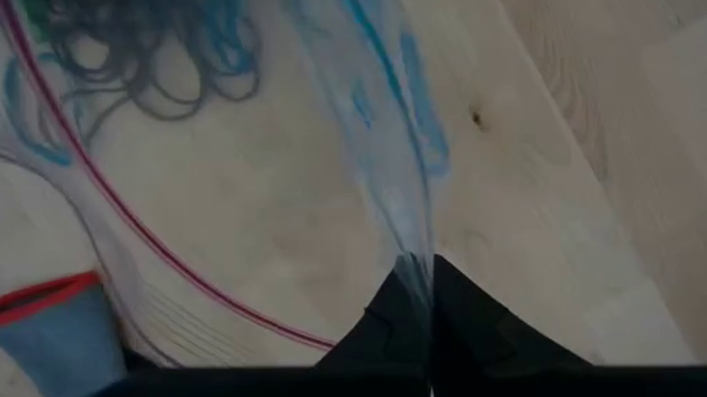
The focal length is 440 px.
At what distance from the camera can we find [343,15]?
0.732 ft

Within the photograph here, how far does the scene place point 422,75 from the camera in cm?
22.3

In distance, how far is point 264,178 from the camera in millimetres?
253

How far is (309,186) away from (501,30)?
129mm

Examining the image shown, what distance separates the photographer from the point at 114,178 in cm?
27.2

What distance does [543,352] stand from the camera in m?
0.058

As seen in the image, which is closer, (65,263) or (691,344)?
(691,344)

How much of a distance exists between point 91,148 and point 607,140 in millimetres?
288

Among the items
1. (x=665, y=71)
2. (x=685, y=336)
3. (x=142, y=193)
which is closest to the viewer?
(x=665, y=71)

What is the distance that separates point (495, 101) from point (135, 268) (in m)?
0.235

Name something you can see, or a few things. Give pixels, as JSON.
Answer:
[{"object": "blue bands", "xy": [128, 41]}]

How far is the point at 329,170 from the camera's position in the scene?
244 millimetres

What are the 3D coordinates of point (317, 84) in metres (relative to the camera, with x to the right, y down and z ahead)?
(-0.019, -0.060, 0.235)

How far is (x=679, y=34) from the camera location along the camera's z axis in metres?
0.196

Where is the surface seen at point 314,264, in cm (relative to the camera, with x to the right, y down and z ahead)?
(-2.2, 3.8, 25.8)

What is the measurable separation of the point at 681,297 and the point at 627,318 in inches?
1.17

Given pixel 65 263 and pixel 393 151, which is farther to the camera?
pixel 65 263

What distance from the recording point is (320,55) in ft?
0.756
